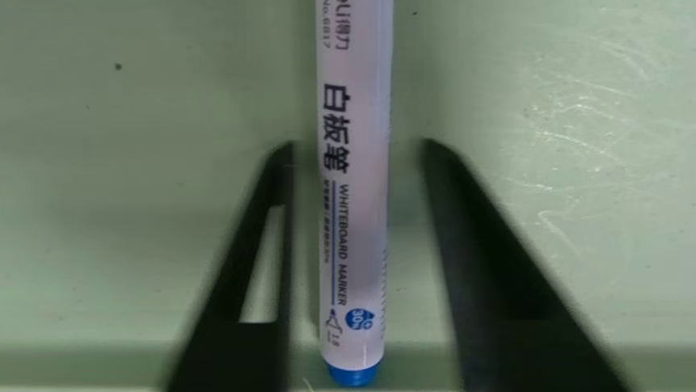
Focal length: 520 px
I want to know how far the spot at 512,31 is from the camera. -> 11.4 cm
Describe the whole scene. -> A white whiteboard marker with a blue end lies upright in the frame on a pale green surface. Two blurry black gripper fingers reach in from the bottom, one on each side of it. The surface has some scratches on the right and a few small dark specks.
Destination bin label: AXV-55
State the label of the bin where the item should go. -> The destination bin label is AXV-55.
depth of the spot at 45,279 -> 14.0 cm
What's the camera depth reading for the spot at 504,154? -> 12.7 cm
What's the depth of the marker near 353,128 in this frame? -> 10.7 cm
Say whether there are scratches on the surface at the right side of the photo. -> Yes, there are light scratches on the surface at the right.
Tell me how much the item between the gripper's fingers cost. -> Can't tell from the photo.
